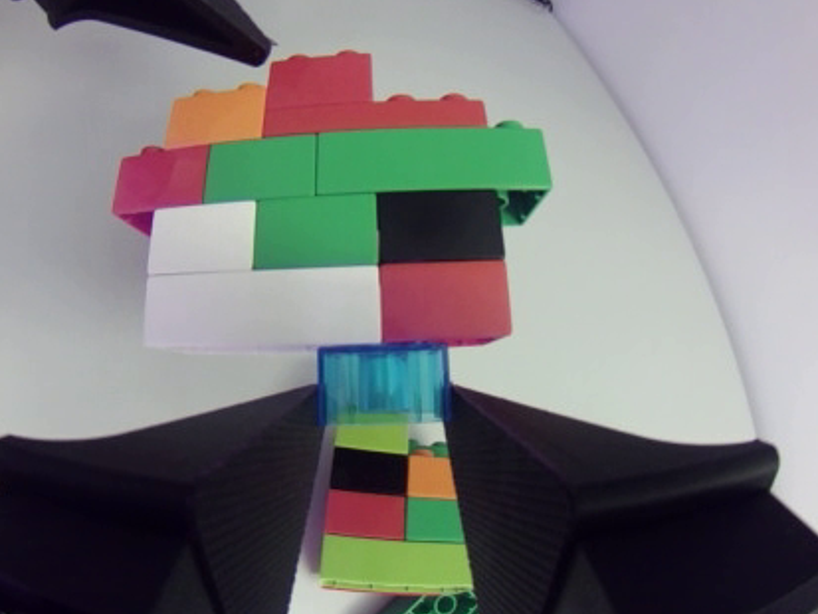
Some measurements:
**Question:** can you tell me if the green brick at (313, 230) is down or up from the translucent blue brick at (383, 379) in the picture? Format: JSON
**Answer:** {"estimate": "up"}

**Question:** Hey, quick question: would the translucent blue brick at (383, 379) be too wide for the gripper if the fingers open to 5 centimetres? Format: JSON
**Answer:** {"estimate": false}

